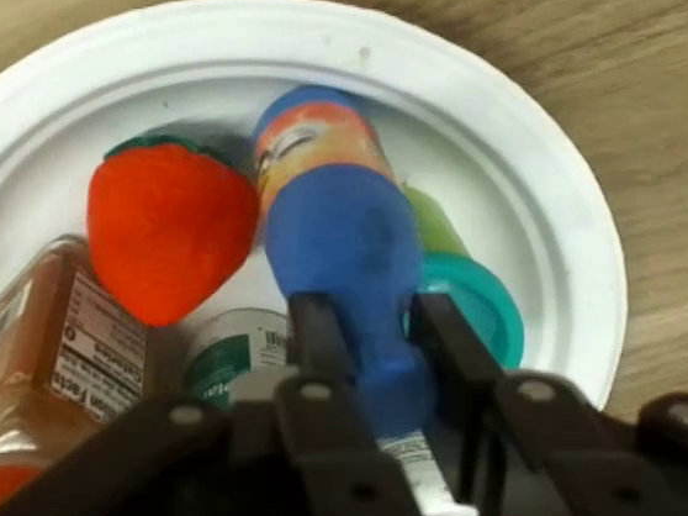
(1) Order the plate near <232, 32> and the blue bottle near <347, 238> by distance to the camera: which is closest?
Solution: the blue bottle
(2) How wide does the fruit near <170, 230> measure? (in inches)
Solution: 1.7 inches
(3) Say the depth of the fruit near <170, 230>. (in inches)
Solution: 8.7 inches
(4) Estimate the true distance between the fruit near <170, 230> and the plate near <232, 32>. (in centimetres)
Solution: 5.0 centimetres
